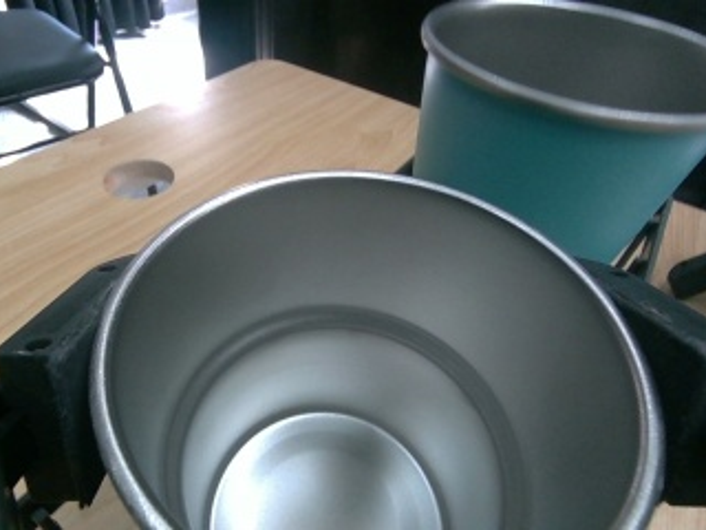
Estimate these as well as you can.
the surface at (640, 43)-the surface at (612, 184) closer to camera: surface at (612, 184)
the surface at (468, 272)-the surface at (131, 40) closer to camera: surface at (468, 272)
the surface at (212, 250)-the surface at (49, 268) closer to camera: surface at (212, 250)
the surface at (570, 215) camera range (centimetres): 13
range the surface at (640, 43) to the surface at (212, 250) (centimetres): 15
